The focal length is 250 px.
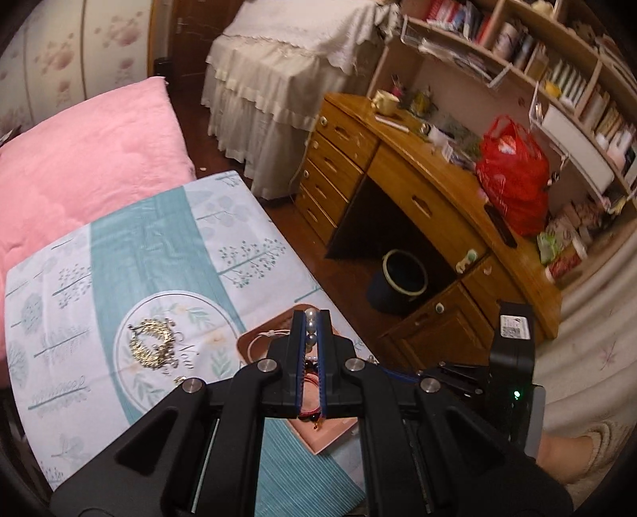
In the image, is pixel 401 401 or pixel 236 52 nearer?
pixel 401 401

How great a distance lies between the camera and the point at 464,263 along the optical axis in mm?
656

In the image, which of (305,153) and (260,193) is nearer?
(305,153)

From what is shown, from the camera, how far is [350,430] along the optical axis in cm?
28.3

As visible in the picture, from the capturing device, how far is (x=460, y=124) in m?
0.935

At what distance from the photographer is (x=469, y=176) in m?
0.764

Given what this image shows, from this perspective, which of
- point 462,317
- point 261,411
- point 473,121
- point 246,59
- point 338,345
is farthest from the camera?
point 246,59

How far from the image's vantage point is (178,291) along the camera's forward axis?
0.347 metres

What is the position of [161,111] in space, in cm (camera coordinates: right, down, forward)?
(-75.1, -69.1, 90.1)

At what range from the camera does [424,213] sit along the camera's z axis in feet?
2.398

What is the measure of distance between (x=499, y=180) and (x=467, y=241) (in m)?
0.248

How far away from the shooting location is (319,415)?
11.16 inches

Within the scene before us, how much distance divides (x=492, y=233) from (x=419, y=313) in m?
0.443

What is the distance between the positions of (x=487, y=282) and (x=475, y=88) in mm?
927

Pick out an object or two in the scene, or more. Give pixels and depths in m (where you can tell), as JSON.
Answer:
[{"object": "dark bin", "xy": [401, 280]}, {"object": "red bag", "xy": [513, 175], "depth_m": 0.541}, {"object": "wooden desk", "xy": [429, 191], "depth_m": 0.687}]

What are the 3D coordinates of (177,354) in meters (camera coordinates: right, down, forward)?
(-0.194, 0.149, 0.291)

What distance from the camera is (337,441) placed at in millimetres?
270

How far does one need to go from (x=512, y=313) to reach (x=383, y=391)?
0.129 meters
